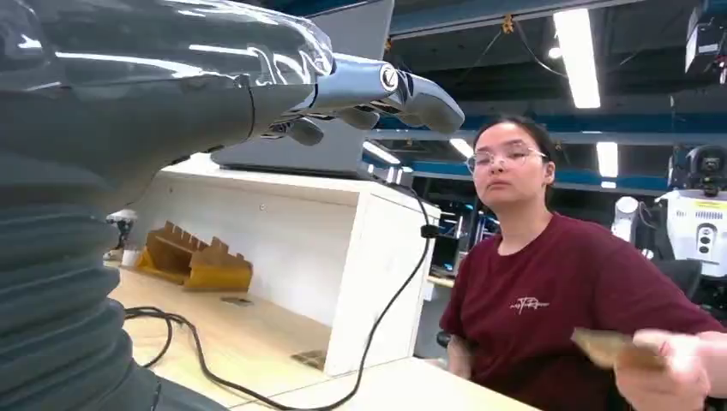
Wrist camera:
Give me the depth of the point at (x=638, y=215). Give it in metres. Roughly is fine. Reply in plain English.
The point at (x=638, y=215) lies at roughly 1.8 m from the camera.
